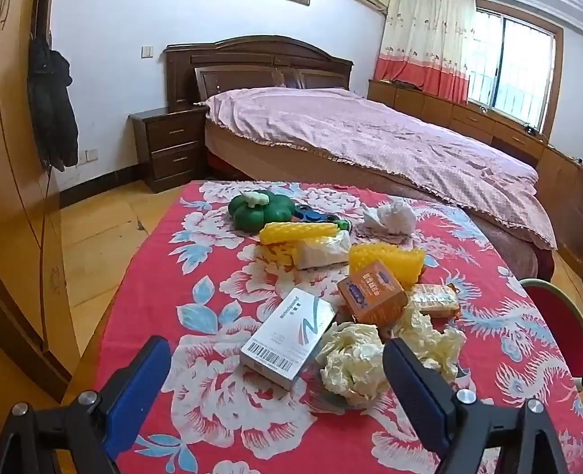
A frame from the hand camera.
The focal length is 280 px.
<question>The point at (459, 87) — depth (feet)? Number only.</question>
<answer>8.4</answer>
<question>How far away from the viewer does the point at (124, 75) sit (feet)? Number only.</question>
<answer>4.6</answer>
<question>Please tell me the depth of the point at (147, 154) as seen from the camera. I need it in feet. Number only.</question>
<answer>5.1</answer>
<question>is the point at (419, 374) more distant from the lens than the point at (296, 131)</question>
<answer>No</answer>
<question>Is the point at (187, 288) less than 0.4ft out from the lens?</question>
<answer>No</answer>
<question>Quick sanity check: the point at (94, 446) more than 0.065ft out from the camera?</question>
<answer>Yes</answer>
